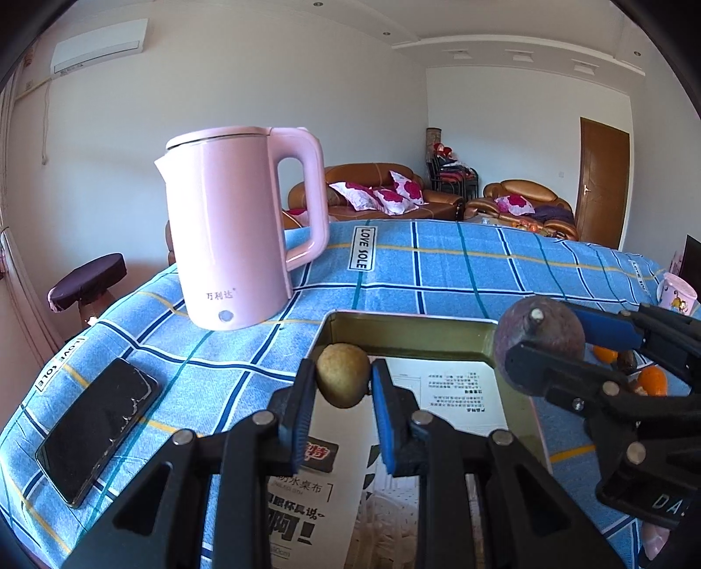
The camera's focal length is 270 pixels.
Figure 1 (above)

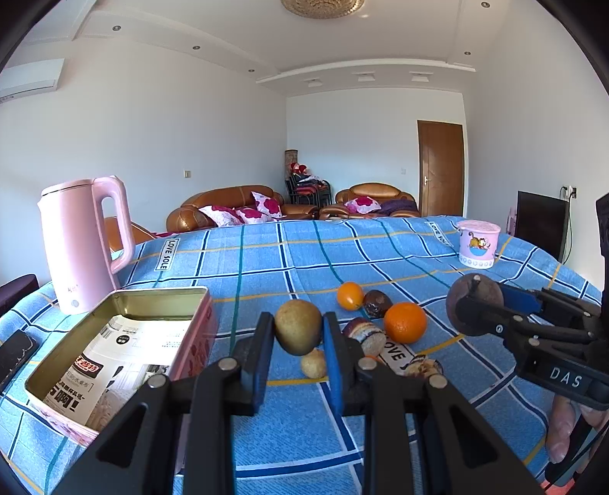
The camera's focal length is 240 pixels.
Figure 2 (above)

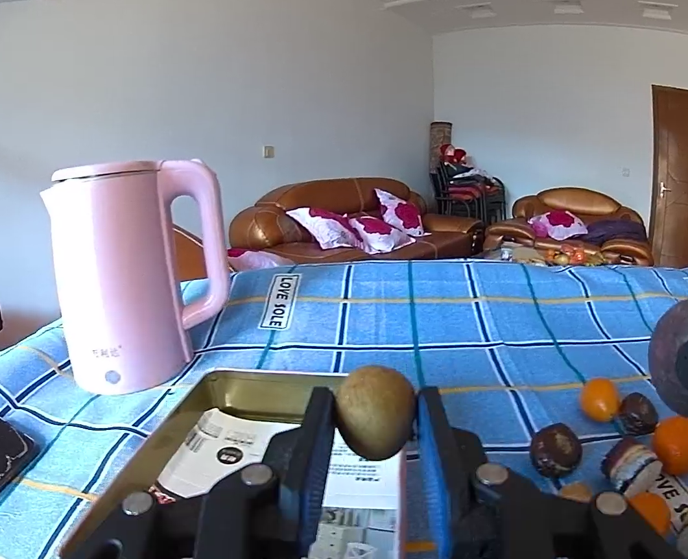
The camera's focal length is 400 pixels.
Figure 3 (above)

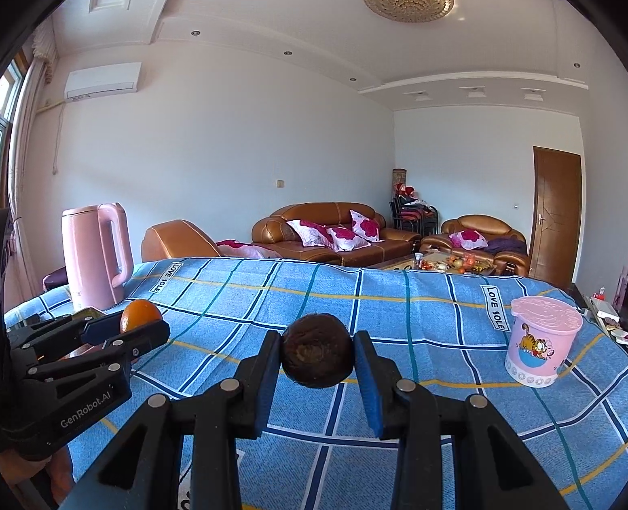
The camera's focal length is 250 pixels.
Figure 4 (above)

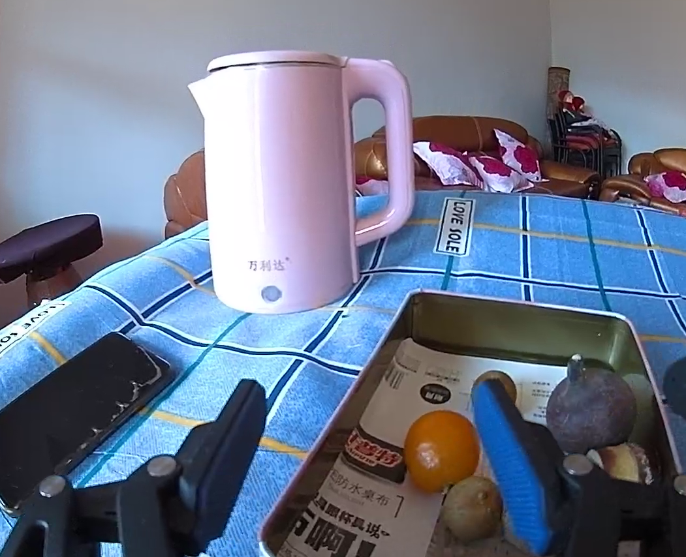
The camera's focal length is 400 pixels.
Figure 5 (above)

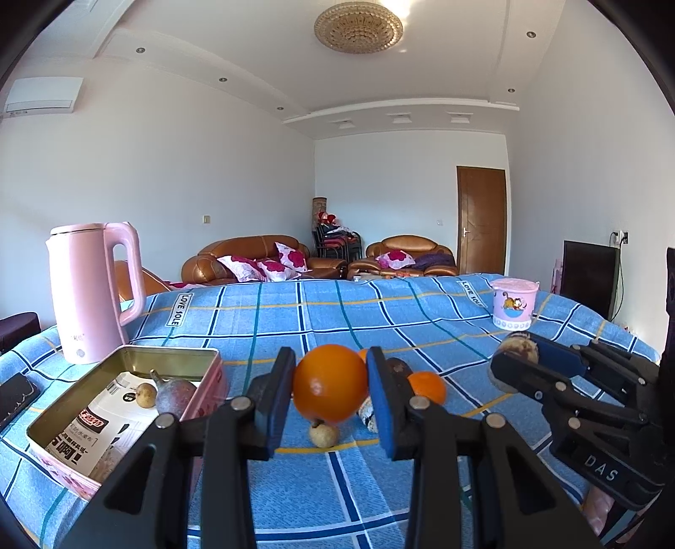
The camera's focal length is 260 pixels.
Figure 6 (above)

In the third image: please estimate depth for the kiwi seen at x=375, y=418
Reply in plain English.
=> Somewhere near 10.4 centimetres.
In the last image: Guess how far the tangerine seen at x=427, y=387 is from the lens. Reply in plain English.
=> The tangerine seen at x=427, y=387 sits about 21.7 centimetres away.
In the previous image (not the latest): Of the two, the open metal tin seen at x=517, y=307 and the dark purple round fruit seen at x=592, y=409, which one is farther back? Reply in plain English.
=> The open metal tin is more distant.
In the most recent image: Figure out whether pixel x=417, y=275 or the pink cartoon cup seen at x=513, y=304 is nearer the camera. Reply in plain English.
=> The pink cartoon cup seen at x=513, y=304 is closest.
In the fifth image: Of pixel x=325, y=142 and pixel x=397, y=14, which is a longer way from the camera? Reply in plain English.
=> Pixel x=397, y=14 is the farther one.
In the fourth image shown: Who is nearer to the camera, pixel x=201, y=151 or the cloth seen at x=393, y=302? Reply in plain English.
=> It's the cloth seen at x=393, y=302.
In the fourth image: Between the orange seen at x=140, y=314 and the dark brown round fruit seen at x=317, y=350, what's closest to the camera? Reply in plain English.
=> The dark brown round fruit sits closer.
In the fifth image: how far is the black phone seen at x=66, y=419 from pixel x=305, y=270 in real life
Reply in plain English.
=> That's roughly 21.8 centimetres.
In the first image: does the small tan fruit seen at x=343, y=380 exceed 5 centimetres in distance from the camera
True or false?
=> true
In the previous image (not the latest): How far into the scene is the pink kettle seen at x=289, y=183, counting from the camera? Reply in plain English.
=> Maybe 30.7 centimetres.
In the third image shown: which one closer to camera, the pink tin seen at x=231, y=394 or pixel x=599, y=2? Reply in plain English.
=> The closer one is the pink tin seen at x=231, y=394.
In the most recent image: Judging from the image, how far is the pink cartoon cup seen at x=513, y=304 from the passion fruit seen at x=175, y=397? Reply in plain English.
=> About 51.3 centimetres apart.
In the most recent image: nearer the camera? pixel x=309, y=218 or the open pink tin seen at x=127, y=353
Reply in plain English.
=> The open pink tin seen at x=127, y=353 sits closer.
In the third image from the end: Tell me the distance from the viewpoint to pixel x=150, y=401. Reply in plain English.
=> Pixel x=150, y=401 sits about 5.8 centimetres away.
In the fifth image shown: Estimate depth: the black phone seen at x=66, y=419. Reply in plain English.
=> Maybe 19.3 centimetres.
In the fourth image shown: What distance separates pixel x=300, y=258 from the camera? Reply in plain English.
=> Looks like 204.7 centimetres.
